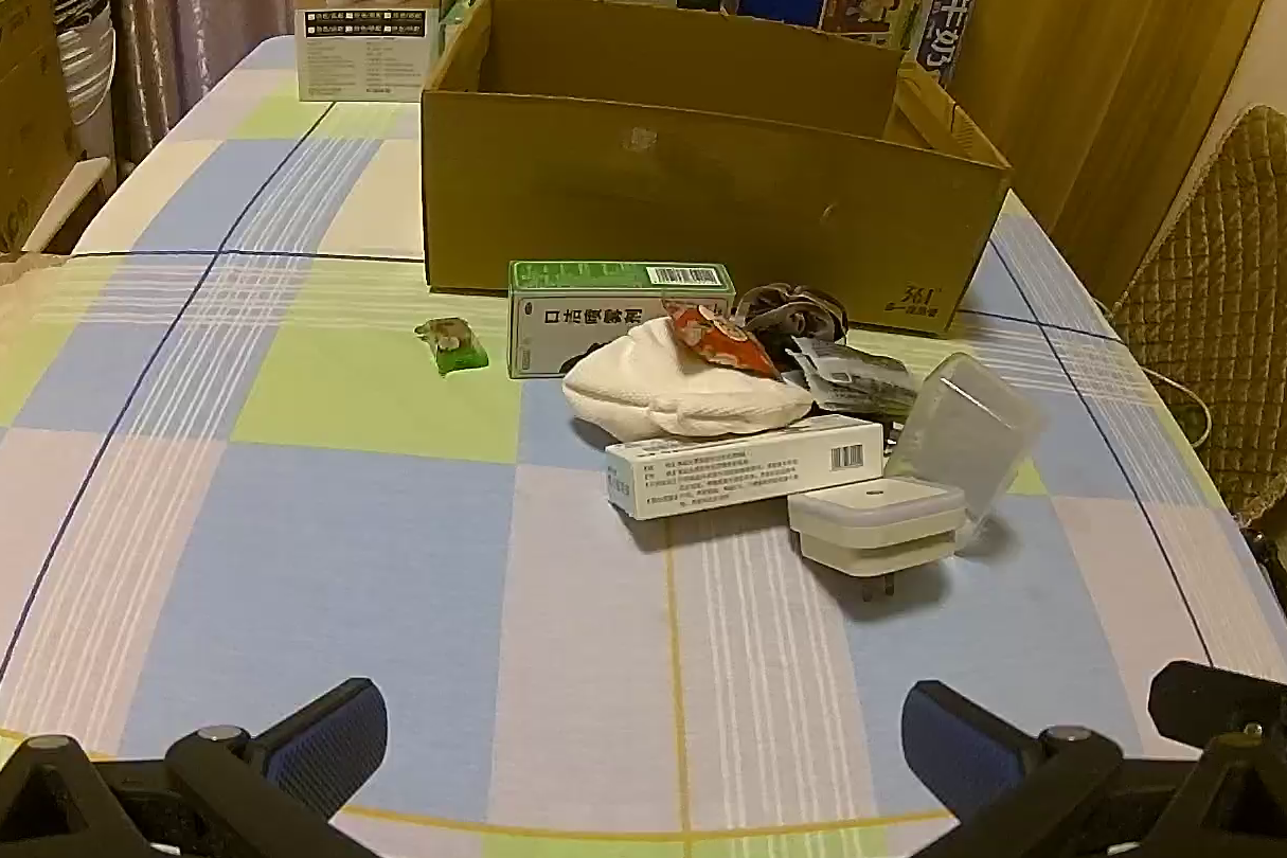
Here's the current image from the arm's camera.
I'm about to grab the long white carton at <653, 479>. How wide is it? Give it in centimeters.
I'd estimate 2.9 centimeters.
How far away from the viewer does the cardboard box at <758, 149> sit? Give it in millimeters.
Somewhere near 390 millimeters.
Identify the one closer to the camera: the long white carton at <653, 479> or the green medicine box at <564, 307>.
The long white carton is nearer.
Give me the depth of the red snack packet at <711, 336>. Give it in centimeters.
Somewhere near 36.1 centimeters.
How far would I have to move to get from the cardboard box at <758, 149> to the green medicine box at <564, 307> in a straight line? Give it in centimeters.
The distance is about 13.5 centimeters.
